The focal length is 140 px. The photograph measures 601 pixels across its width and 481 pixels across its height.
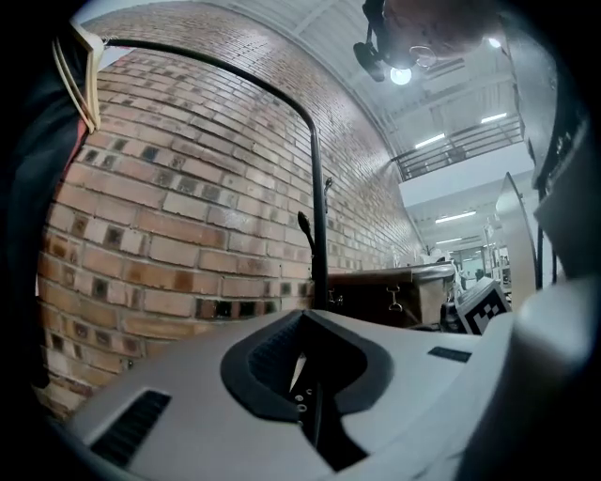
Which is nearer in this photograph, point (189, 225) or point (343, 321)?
point (343, 321)

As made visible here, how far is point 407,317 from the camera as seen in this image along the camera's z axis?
10.45 inches

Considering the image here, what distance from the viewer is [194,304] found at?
0.282 meters

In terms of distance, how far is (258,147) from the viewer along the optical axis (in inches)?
19.40

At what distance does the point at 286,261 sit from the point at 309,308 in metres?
0.205

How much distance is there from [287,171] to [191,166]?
36.9 cm

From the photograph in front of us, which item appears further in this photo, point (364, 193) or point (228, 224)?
point (364, 193)

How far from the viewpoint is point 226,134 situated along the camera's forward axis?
1.337 ft

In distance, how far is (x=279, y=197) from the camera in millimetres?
519

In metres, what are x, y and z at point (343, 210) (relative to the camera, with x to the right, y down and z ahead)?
(0.241, -0.171, 0.817)

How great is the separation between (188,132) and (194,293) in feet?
1.599

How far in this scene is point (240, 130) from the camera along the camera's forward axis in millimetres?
448

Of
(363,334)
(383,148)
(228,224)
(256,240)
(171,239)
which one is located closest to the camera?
(363,334)

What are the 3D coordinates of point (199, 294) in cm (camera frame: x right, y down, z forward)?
(-25.6, 13.7, 29.5)

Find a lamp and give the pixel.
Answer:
(401,75)

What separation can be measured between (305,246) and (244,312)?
0.320 m

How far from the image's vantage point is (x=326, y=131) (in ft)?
3.027

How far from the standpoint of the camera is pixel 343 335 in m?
0.069
